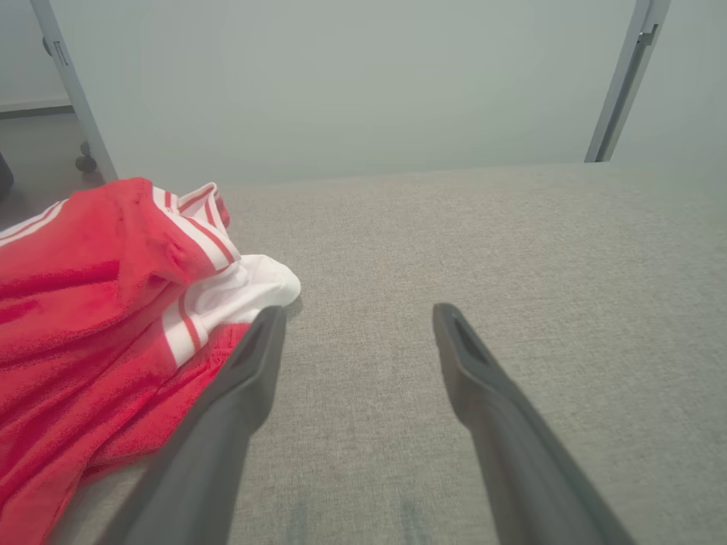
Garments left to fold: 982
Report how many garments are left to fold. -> 982 garments
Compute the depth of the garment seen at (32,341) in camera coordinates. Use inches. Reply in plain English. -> Approximately 5.9 inches.
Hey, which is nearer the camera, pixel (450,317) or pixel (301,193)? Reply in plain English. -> Pixel (450,317) is closer to the camera.
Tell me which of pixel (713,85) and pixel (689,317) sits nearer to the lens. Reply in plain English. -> That would be pixel (689,317).
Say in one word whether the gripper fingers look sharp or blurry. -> Blurry
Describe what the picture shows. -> Two gray gripper fingers are held over a gray fabric-like surface with a crumpled red and white garment on the left and pale panels behind.
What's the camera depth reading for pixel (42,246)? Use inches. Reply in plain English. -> Close to 7.5 inches.
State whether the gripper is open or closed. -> The gripper is open.
